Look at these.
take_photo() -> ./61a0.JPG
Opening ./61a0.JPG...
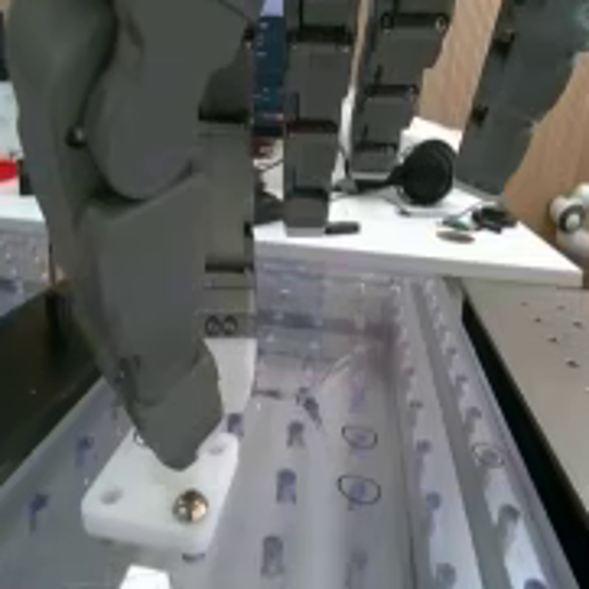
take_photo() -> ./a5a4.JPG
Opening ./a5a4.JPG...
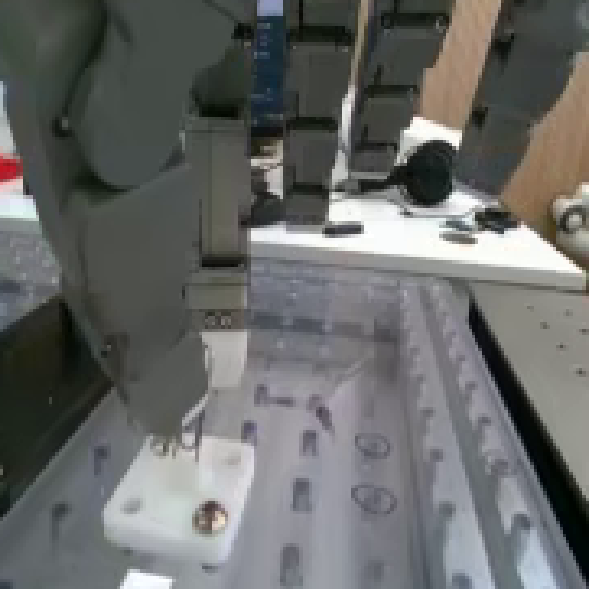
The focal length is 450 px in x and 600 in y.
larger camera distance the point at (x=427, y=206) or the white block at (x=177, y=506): the point at (x=427, y=206)
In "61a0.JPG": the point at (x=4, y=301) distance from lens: 10.7 inches
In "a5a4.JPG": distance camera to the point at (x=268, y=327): 10.3 inches
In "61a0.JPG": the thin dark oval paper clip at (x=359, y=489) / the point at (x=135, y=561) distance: 2.8 inches
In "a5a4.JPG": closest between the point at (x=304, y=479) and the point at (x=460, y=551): the point at (x=460, y=551)
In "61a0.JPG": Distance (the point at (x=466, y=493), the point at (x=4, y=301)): 10.6 inches
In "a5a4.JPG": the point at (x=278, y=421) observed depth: 7.3 inches
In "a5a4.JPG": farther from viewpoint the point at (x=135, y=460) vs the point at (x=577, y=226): the point at (x=577, y=226)
